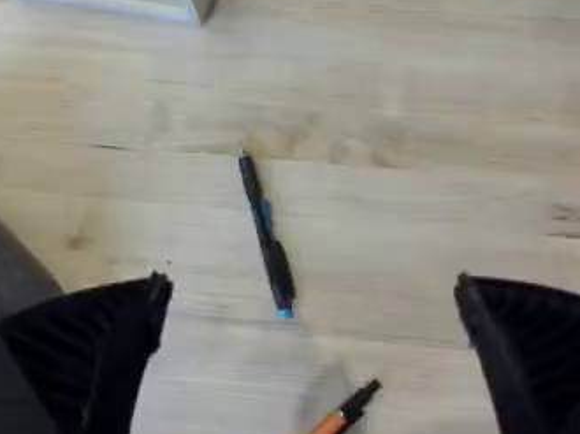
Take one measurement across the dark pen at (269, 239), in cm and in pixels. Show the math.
Actual size ≈ 13.8 cm
Edges: (247, 152), (290, 317)
Size in pixels = √((290 − 247)² + (317 − 152)²) = 171 px
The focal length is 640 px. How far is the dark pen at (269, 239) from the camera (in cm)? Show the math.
Depth = focal length × actual size ÷ size in pixels = 640 × 13.8 ÷ 171 = 51.6 cm
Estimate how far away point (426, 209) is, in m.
0.500
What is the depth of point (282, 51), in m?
0.556
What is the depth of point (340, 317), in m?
0.480
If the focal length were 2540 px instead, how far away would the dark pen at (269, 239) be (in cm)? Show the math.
Depth = focal length × actual size ÷ size in pixels = 2540 × 13.8 ÷ 171 = 205.0 cm
